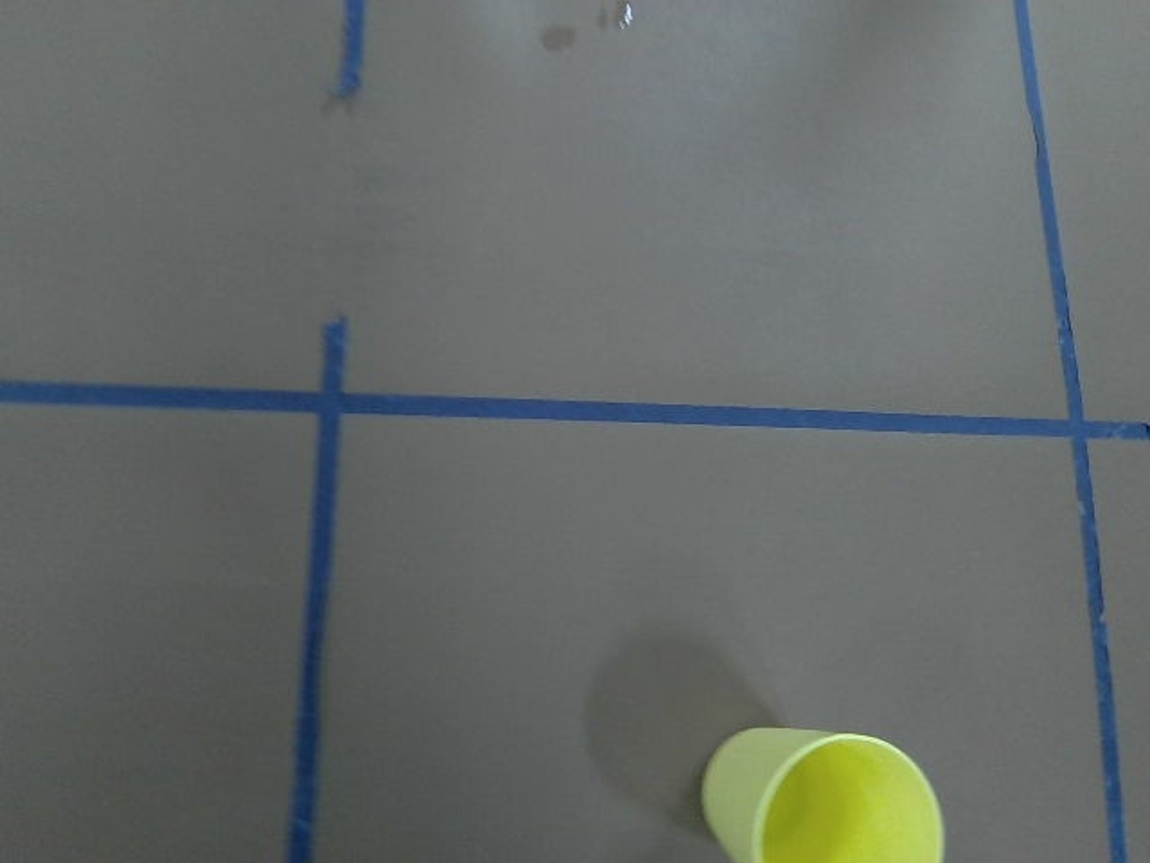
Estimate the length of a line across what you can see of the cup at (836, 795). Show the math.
Actual size ~ 9.3 cm
Endpoints: (703, 795), (933, 795)
Apparent size = 933 - 703 = 230 px
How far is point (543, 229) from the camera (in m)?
0.410
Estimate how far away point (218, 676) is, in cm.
34.6
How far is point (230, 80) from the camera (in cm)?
39.0
